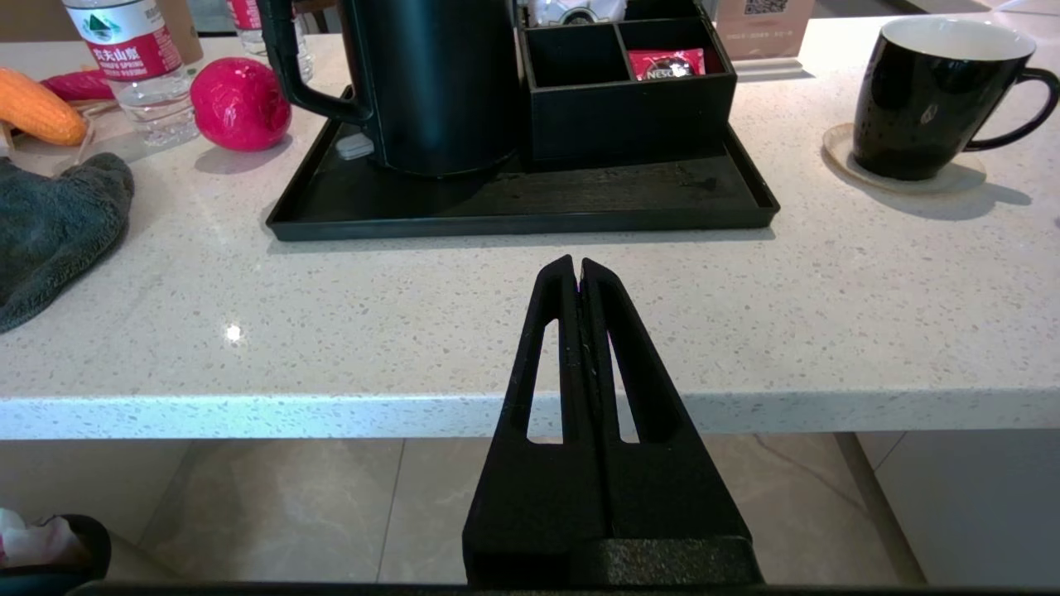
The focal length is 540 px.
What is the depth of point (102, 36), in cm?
42.8
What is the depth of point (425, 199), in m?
0.417
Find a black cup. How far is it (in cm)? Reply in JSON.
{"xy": [947, 63], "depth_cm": 34.5}
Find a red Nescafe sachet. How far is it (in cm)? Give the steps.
Pixel: (657, 63)
Edge pixels: (632, 65), (704, 63)
Size in pixels = √((704 - 632)² + (65 - 63)²) = 72 px
Actual size ≈ 6.2 cm
Depth = focal length · actual size / size in pixels = 540 · 6.2 / 72 = 46.5 cm
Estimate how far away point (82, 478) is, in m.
1.171
